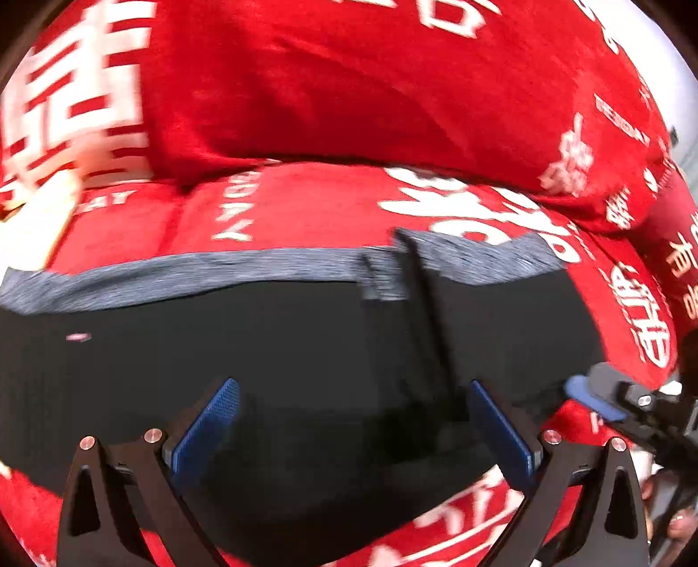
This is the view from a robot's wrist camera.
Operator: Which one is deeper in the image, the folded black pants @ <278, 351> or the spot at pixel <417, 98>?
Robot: The spot at pixel <417, 98> is the farther one.
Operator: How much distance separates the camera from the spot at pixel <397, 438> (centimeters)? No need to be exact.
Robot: Looks like 14 cm.
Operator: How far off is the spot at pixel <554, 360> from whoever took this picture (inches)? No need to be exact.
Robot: 6 in or so.
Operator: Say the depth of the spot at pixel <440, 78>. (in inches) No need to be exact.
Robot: About 10 in.
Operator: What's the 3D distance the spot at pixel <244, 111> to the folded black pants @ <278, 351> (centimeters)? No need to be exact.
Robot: Somewhere around 27 cm.
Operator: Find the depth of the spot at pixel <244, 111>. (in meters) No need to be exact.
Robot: Maybe 0.26 m.
